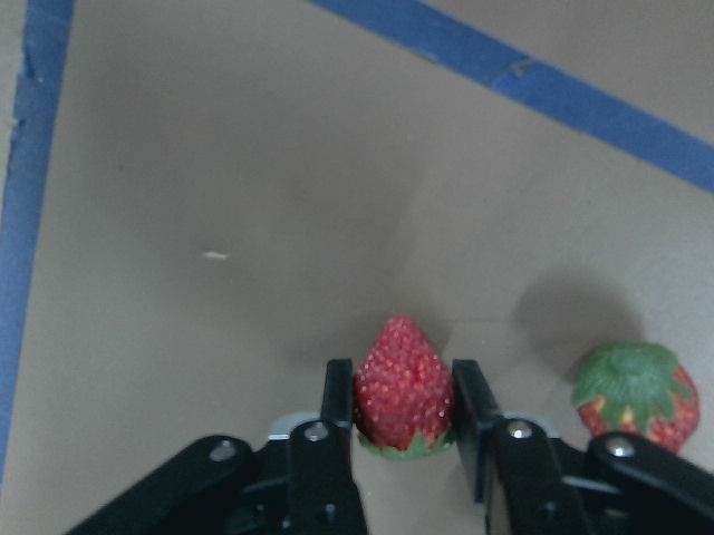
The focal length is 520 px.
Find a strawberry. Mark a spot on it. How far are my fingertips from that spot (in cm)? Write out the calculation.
Where the fingertips would meet: at (403, 392), depth ≈ 15.9 cm
Strawberry: at (403, 379), depth ≈ 13.3 cm
Ahead = object depth − fingertip depth = 13.3 − 15.9 = -2.6 cm
Right of the fingertips ≈ -0.2 cm
Down from the fingertips ≈ -1.0 cm
Total distance = √(ahead² + right² + down²) = √((-2.6)² + (-0.2)² + (-1.0)²) = 2.8 cm
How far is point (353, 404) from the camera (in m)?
0.14
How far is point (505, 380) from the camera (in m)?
0.16
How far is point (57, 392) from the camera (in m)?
0.17
